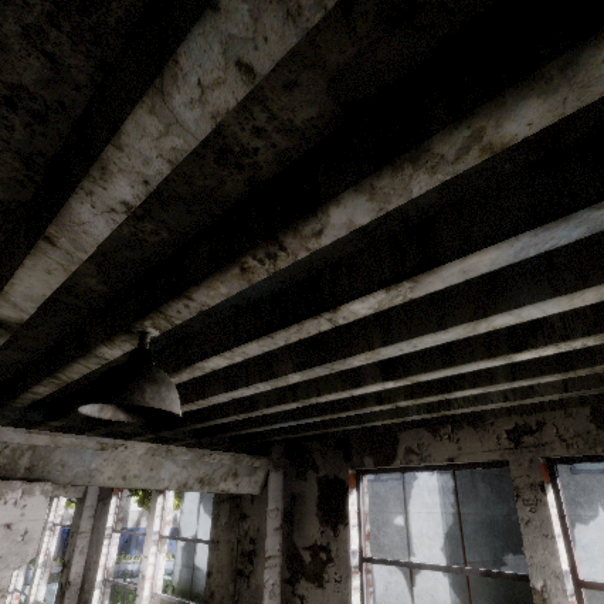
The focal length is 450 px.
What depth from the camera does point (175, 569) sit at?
2433 cm

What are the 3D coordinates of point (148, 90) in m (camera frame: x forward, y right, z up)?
(0.88, -0.31, 0.43)

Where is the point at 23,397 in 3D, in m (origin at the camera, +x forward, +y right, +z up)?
(3.53, -2.16, -0.73)

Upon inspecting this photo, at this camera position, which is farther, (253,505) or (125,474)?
(253,505)

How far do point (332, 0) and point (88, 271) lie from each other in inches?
63.6

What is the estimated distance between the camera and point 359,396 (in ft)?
12.0

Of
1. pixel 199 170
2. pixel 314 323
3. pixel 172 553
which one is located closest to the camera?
pixel 199 170

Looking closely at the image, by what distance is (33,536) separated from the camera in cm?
374

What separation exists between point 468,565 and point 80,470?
14.3 meters

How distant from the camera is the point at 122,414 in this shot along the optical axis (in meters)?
2.16

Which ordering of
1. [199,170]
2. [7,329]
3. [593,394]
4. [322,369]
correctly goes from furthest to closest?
1. [593,394]
2. [322,369]
3. [7,329]
4. [199,170]

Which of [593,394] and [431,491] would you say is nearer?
[593,394]

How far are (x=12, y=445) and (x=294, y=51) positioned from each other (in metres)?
4.13

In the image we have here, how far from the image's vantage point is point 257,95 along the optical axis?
42.9 inches

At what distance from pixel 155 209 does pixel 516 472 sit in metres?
3.47

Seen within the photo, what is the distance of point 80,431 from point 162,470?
1.32 metres

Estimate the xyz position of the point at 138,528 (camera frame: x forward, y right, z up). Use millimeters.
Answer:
(44540, -15793, -21546)

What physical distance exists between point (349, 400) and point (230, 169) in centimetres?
274

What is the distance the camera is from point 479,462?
13.2 ft

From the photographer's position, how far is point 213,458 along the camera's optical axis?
197 inches

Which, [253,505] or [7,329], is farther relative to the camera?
[253,505]

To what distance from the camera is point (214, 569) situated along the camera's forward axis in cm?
609

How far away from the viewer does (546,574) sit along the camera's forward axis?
3.34 m
